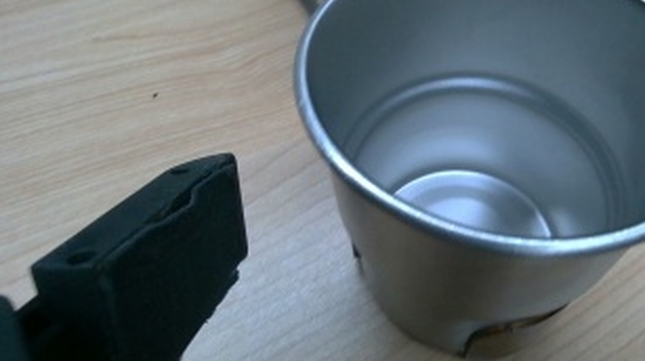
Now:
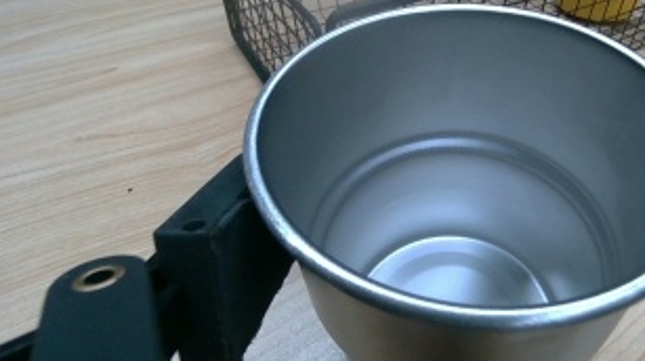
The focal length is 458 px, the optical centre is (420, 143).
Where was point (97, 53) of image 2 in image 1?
out of view
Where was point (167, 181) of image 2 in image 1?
[193, 87]
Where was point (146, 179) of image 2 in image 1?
[171, 84]
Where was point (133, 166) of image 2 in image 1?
[156, 71]
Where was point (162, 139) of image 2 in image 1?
[185, 42]
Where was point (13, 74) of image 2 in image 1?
out of view
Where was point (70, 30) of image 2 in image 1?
out of view
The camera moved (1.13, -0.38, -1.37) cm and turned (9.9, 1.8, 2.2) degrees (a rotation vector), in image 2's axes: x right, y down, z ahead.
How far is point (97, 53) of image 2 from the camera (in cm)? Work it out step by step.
Match in image 1: out of view, so can't triangulate
Estimated depth ≈ 27.2 cm
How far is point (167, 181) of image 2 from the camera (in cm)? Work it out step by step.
Match in image 1: (193, 87)
Lens distortion: small
With the camera's turn undone = (193, 87) rotated by (-9.9, -1.8, -2.2) degrees = (175, 175)
Disparity in x = 175 − 167 = 8 px, too small to triangulate
Estimated depth ≈ 20.0 cm
